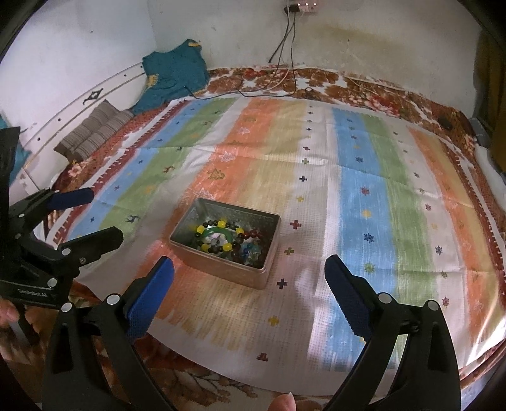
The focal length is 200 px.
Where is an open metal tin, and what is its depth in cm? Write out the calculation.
Location: (186, 221)
Edge pixels: (213, 275), (234, 205)
Apparent size = √((234 - 213)² + (275 - 205)²) = 73 px
True size ≈ 11.1 cm
Distance = focal length · true size / apparent size = 200 · 11.1 / 73 = 30.4 cm
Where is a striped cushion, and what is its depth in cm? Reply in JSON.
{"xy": [95, 126], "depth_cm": 62.0}
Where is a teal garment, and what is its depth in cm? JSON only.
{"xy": [174, 70], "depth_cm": 85.2}
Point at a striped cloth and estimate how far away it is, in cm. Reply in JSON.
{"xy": [363, 190], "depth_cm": 37.1}
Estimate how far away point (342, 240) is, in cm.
30.3
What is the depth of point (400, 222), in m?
0.31
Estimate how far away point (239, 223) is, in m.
0.32
